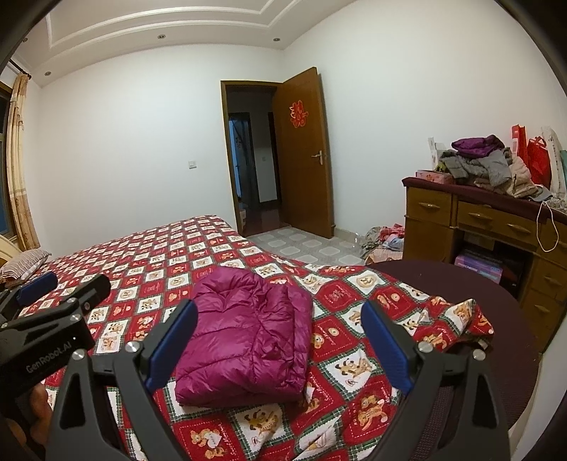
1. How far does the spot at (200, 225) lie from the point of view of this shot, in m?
approximately 1.297 m
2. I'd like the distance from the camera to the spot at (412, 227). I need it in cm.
approximately 103.2 cm
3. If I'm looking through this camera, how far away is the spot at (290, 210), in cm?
approximately 303.5 cm
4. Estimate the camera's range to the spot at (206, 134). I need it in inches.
approximately 83.9 in
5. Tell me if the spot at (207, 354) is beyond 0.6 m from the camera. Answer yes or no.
no
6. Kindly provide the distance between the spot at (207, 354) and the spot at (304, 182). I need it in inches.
approximately 99.7 in
